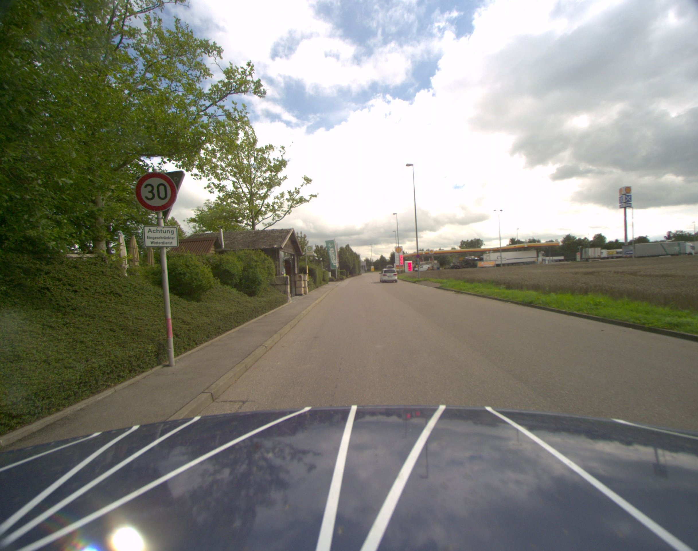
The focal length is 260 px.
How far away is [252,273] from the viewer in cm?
891

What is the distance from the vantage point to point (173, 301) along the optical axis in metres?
5.99

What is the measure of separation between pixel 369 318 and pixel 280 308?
13.1 ft

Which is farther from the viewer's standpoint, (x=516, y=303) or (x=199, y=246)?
(x=516, y=303)

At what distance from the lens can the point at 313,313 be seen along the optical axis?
1056cm

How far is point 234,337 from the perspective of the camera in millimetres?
6436

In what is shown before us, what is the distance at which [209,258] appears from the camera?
8962mm

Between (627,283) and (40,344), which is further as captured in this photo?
(627,283)

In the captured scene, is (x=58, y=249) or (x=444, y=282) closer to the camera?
(x=58, y=249)

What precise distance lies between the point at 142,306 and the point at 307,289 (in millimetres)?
11899

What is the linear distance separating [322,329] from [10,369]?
5636mm

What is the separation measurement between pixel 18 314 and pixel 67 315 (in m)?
0.43

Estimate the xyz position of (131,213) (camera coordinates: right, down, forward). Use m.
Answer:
(-3.12, -0.89, 3.83)

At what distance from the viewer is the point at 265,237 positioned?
13408 mm

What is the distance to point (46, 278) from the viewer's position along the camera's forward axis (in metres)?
4.19

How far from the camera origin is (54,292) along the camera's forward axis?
403cm

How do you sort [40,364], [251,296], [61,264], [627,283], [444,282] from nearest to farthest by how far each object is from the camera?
1. [40,364]
2. [61,264]
3. [251,296]
4. [627,283]
5. [444,282]

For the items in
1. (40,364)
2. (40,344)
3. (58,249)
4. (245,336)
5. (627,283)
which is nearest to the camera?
(40,364)

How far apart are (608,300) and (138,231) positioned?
92.7 feet

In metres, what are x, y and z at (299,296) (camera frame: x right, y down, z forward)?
(-3.02, 1.30, 16.05)

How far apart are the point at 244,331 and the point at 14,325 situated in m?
4.05

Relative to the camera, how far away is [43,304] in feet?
12.5

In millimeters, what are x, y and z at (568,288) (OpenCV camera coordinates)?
(8454, 489, 9832)
